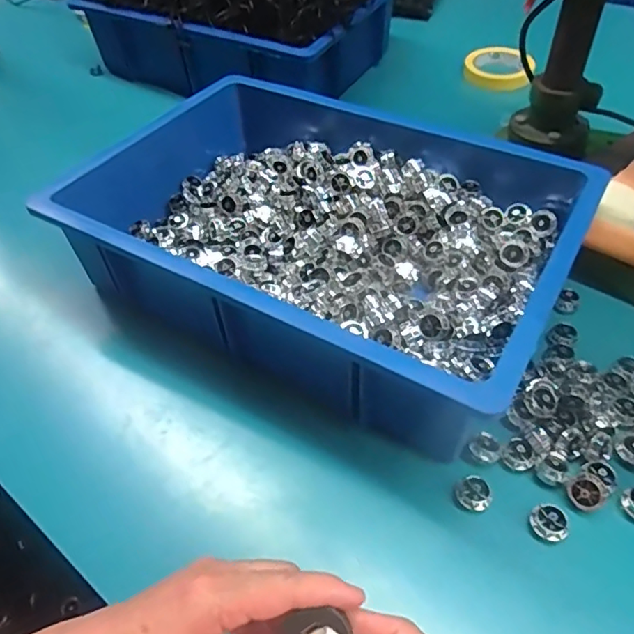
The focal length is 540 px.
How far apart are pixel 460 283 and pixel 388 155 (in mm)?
180

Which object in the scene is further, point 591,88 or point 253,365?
point 591,88

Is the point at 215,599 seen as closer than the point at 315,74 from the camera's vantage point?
Yes

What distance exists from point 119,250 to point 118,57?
626 millimetres

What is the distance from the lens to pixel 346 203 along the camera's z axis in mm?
559

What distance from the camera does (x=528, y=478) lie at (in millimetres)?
417

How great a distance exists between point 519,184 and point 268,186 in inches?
10.66

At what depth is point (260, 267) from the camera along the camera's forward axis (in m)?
0.54

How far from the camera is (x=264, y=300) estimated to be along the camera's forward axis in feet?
1.34

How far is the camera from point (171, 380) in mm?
498

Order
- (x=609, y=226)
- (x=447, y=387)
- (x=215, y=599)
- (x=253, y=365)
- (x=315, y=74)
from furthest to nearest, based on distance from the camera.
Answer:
(x=315, y=74) > (x=609, y=226) > (x=253, y=365) > (x=447, y=387) > (x=215, y=599)

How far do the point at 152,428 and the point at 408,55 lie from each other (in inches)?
33.60

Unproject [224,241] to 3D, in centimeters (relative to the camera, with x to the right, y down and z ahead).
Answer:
(-10.0, -8.2, 58.9)

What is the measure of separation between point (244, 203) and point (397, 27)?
686 millimetres

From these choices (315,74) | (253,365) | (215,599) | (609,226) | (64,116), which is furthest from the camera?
(64,116)

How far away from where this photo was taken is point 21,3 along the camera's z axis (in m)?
1.29

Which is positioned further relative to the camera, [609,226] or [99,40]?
[99,40]

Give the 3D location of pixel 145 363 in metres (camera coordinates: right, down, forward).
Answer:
(-0.162, 0.044, 0.516)

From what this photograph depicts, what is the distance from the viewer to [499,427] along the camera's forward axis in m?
0.44

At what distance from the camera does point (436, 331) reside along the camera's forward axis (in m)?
0.45

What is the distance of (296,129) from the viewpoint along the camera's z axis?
0.68 m

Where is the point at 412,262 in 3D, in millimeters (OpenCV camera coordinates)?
(97, -55, 551)

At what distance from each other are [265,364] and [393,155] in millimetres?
286
